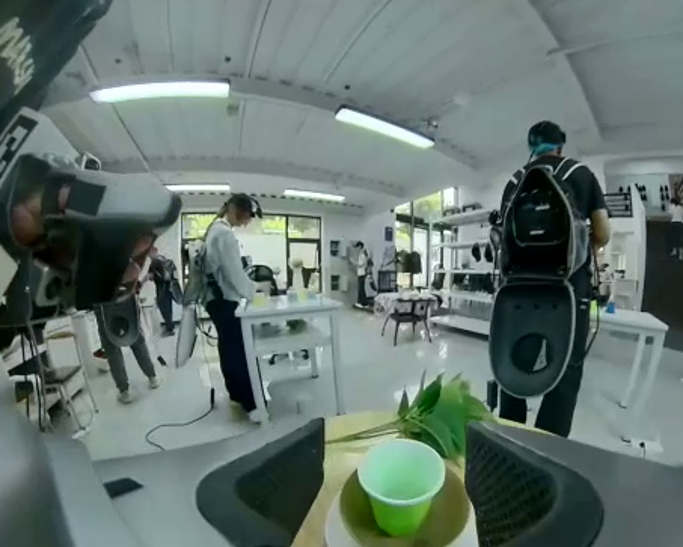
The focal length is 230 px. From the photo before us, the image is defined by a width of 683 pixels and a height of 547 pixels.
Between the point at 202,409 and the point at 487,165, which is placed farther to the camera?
the point at 487,165

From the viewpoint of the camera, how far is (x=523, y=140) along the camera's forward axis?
2.287 meters

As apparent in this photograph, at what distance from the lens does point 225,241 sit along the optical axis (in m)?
1.343

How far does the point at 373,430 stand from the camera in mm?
288

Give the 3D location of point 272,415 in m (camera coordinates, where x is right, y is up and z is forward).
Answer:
(-0.551, -1.007, 1.486)

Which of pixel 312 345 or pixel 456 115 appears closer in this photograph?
pixel 312 345

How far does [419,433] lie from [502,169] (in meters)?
3.862

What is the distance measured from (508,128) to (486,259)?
1.727 metres

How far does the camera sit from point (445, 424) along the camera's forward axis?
22.6 cm

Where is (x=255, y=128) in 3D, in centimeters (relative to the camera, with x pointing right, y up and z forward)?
(-114.9, 185.7, 277.8)

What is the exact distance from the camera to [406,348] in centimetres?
260.3

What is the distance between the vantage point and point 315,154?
3.556 m

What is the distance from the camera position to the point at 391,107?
231.3 centimetres

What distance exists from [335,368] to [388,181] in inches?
161.09

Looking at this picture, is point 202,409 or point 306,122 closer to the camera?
point 202,409

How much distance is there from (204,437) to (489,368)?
2473mm

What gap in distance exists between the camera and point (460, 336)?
2841mm
